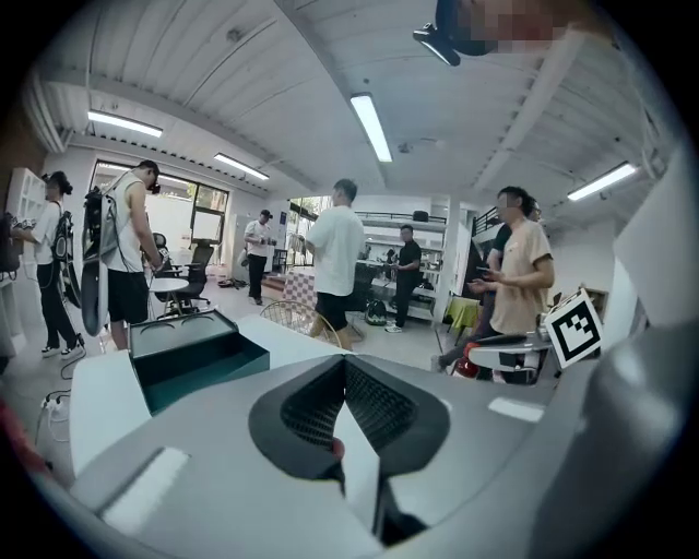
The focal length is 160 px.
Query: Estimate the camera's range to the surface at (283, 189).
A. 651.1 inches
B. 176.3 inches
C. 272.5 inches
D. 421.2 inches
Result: B
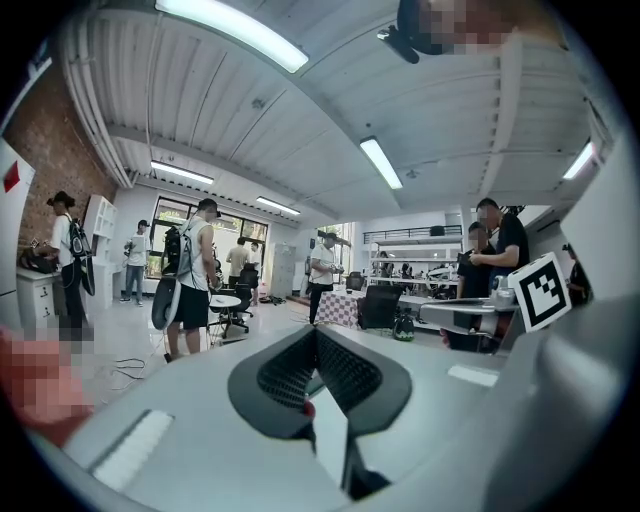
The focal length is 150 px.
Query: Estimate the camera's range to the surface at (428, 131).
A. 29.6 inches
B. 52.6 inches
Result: B
